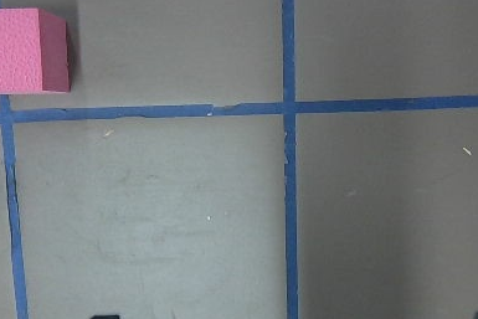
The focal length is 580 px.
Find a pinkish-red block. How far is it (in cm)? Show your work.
Pixel: (14, 49)
Edges: (13, 9), (13, 93)
Apparent size = 93 - 9 = 84 px
Actual size ≈ 6.1 cm
Depth = focal length * actual size / apparent size = 580 * 6.1 / 84 = 42.1 cm
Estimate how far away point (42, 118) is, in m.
0.491
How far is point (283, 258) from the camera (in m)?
0.504
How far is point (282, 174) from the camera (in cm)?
49.3
